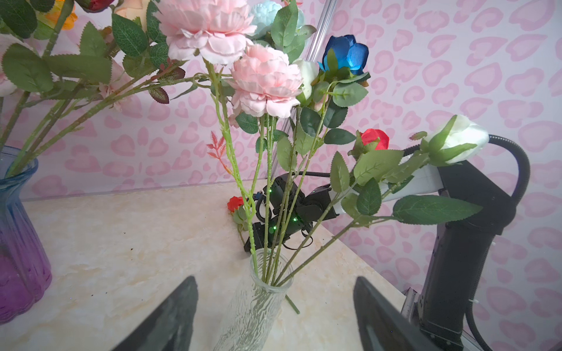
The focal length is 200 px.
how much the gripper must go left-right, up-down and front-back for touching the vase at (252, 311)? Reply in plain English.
1.0 in left, 7.3 in down and 3.9 in forward to reach the vase at (252, 311).

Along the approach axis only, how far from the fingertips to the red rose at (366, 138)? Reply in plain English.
Roughly 10.6 in ahead of the tips.

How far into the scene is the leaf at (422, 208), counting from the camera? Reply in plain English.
I'd estimate 8.0 in.

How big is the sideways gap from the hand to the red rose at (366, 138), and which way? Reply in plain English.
Maybe 6.5 in right.

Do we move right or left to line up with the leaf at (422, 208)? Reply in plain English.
For the leaf at (422, 208), it's right.

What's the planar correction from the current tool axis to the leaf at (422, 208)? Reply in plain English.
To center the leaf at (422, 208) on the tool axis, the gripper moves 6.1 in right and 1.3 in down.

